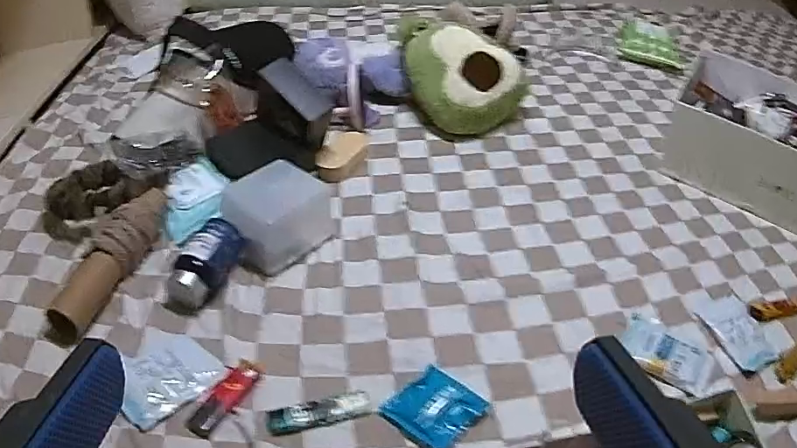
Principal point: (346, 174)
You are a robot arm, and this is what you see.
1. Compute the position of the cardboard tube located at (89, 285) relative to the camera in centimeters. Axis convention: x right, y down, z forward.
(-24.4, 9.3, 46.8)
2. how far is the blue packet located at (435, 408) from the camera along each axis (x right, y down, z forward)? give three numbers in centimeters.
(7.2, 17.5, 39.9)
3. Assuming the axes x right, y down, z forward, what is the location of the avocado plush in centimeters relative to the camera?
(17.4, -14.5, 72.7)
